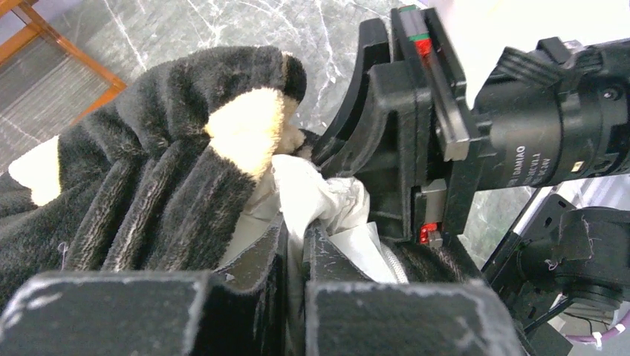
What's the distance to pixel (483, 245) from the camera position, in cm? That's 41.1cm.
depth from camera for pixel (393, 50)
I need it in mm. Depth: 128mm.
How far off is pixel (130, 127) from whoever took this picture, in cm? It's roughly 16.4cm from the lens.
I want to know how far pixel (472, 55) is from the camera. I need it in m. Close to 0.098m.
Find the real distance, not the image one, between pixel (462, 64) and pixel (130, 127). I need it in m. Somewhere around 0.156m.
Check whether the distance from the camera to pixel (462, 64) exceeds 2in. yes
